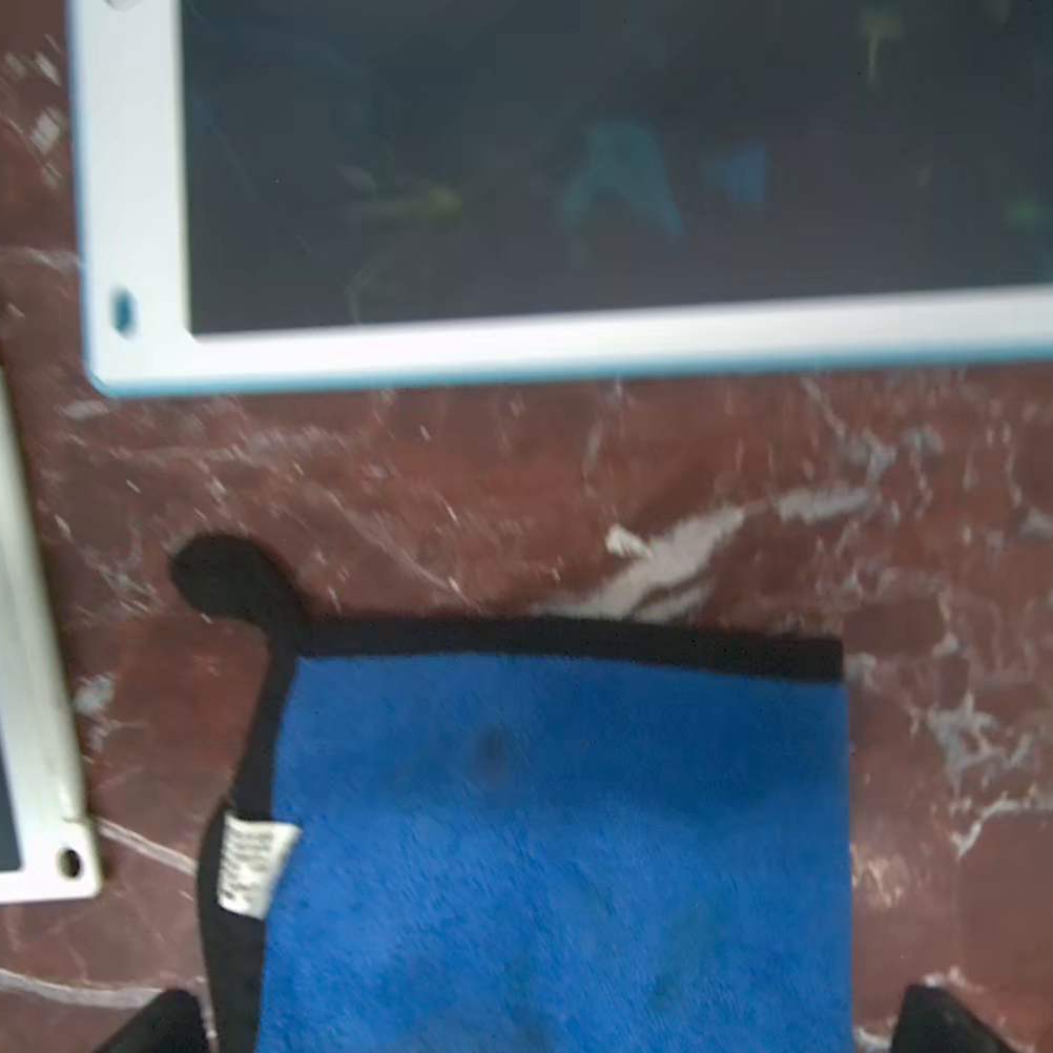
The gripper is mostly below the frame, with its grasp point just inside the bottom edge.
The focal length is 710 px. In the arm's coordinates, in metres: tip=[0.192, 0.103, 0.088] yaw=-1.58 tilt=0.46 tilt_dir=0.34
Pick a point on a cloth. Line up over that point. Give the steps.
Cloth: pixel (560, 873)
Going straight down, the gripper lands at: (599, 854)
Gap right in the picture ≈ -0.009 m
Gap up in the picture ≈ -0.004 m
Picture right, in the arm's axes = (cos(yaw), sin(yaw)) = (cos(-1.58), sin(-1.58)) = (-0.009, -1.000)
Picture up, in the arm's axes = (-sin(yaw), cos(yaw)) = (1.000, -0.009)
Move = gap right × picture right + gap up × picture up = -0.009 × (-0.009, -1.000) + (-0.004) × (1.000, -0.009) = (-0.004, 0.009) m
Goal = tip + move = (0.192, 0.103) + (-0.004, 0.009) = (0.188, 0.112) m
Distance to move = √((-0.004)² + 0.009²) = 0.010 m
Lined up before moving (within 0.02 m)? 0.010 < 0.02, so yes
